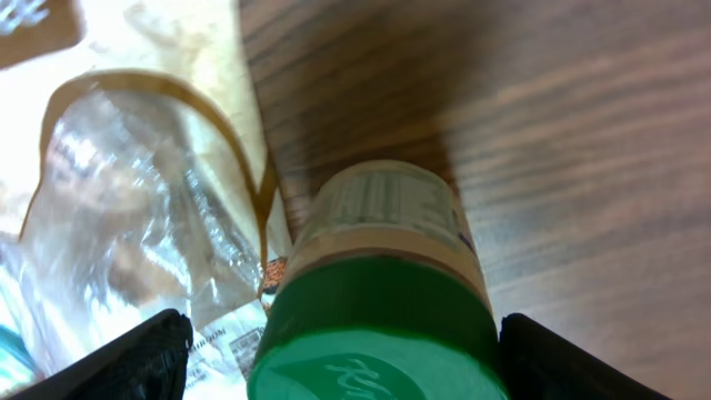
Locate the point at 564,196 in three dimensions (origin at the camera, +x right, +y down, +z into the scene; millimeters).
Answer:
(86, -1, 145)

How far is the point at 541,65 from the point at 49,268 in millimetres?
183

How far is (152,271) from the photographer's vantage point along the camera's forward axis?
4.81 inches

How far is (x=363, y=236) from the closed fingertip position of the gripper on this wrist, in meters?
0.03

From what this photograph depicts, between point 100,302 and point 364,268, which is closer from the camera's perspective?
point 364,268

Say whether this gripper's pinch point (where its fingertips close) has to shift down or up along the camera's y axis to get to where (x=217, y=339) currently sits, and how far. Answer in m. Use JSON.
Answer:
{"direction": "down", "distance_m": 0.019}

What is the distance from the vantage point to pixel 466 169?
143 mm

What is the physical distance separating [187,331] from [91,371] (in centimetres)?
2.7

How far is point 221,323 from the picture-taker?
0.458 ft

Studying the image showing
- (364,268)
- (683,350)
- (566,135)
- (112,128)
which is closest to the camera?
(364,268)

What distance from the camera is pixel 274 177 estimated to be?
0.15 m

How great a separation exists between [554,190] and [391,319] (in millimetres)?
106

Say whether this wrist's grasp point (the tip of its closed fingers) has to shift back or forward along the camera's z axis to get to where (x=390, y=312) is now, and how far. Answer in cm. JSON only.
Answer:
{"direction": "back", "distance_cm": 2.1}

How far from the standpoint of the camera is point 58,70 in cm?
9.9

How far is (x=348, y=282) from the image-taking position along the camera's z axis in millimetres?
82

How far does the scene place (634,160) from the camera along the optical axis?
13.4 cm

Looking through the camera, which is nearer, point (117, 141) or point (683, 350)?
point (117, 141)

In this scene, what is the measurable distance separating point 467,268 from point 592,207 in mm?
86

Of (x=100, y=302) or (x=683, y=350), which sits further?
(x=683, y=350)

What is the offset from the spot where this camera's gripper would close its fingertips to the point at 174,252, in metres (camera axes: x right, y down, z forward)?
(-0.062, -0.016, 0.030)

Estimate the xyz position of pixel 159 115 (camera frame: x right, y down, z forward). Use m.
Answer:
(-0.063, -0.027, 0.116)

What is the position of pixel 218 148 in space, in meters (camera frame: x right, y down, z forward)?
(-0.050, -0.019, 0.135)

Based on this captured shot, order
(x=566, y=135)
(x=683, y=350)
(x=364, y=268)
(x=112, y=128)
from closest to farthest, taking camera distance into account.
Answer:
(x=364, y=268)
(x=112, y=128)
(x=566, y=135)
(x=683, y=350)

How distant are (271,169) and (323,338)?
0.09 m

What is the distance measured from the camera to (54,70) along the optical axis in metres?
0.10

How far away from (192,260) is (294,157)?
0.06 meters

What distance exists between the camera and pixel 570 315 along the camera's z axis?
0.582 ft
